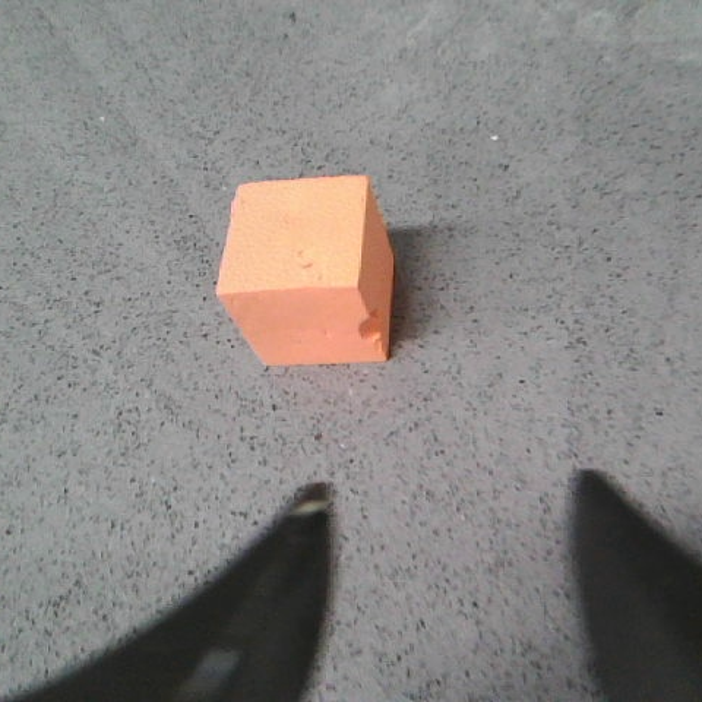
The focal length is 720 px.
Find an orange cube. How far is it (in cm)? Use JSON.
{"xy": [309, 262], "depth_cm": 29.2}
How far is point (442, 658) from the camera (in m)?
0.268
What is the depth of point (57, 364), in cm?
35.8
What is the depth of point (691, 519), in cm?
28.3
